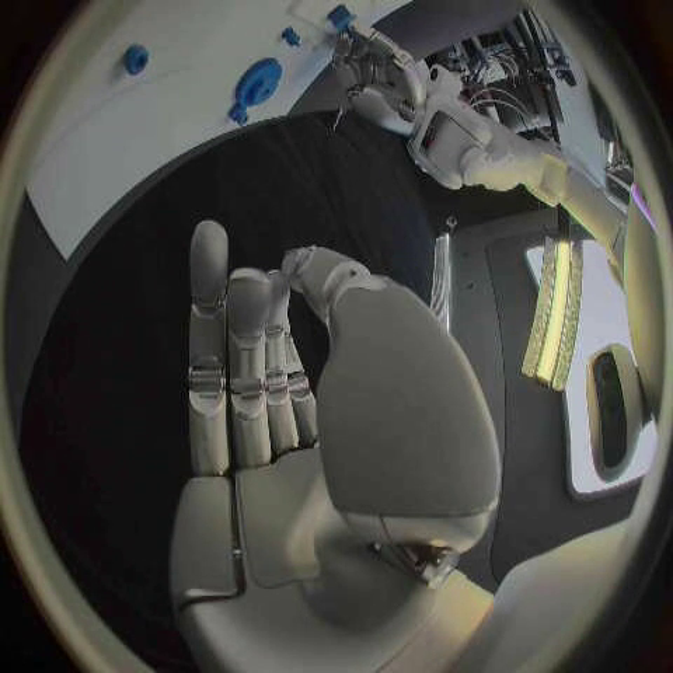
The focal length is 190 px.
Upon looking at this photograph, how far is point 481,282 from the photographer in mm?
1589

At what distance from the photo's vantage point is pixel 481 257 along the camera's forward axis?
5.602 ft
